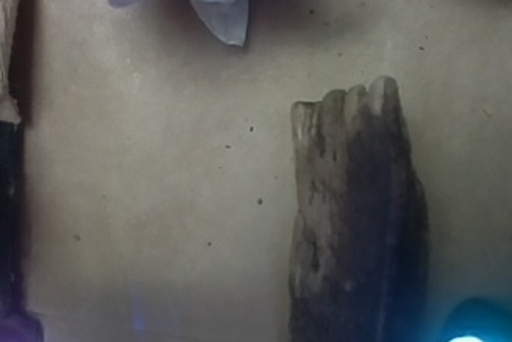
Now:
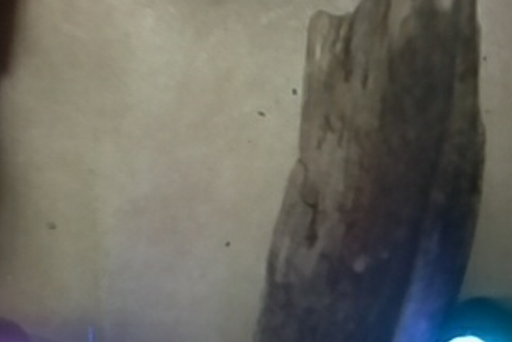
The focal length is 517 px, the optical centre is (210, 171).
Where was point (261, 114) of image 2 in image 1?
[227, 147]
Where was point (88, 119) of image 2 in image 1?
[97, 157]
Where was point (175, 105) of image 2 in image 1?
[162, 144]
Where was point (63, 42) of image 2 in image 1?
[73, 100]
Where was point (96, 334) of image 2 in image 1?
[118, 315]
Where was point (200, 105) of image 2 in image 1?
[181, 143]
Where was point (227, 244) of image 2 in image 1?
[209, 244]
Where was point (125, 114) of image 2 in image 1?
[125, 153]
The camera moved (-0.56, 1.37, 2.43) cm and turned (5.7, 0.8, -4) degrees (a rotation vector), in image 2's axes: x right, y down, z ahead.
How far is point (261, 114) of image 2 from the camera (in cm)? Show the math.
Same point in image 1: (227, 147)
Lens distortion: small
With the camera's turn undone = (227, 147) rotated by (-5.7, -0.8, 4) degrees = (220, 199)
Shift in y = 199 - 114 = 85 px
Pixels from centre = 199 - 171 = 28 px
Depth = (focal length * move down - pixels from centre * move ahead) / shift = (517 * 1.37 - 28 * 2.43) / 85 = (708.29 - 68.04) / 85 = 640.25 / 85 = 7.5 cm
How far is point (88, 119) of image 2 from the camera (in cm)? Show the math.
Same point in image 1: (97, 157)
Lens distortion: small
With the camera's turn undone = (97, 157) rotated by (-5.7, -0.8, 4) degrees = (89, 200)
Shift in y = 200 - 119 = 81 px
Pixels from centre = 200 - 171 = 29 px
Depth = (focal length * move down - pixels from centre * move ahead) / shift = (517 * 1.37 - 29 * 2.43) / 81 = (708.29 - 70.47) / 81 = 637.82 / 81 = 7.9 cm
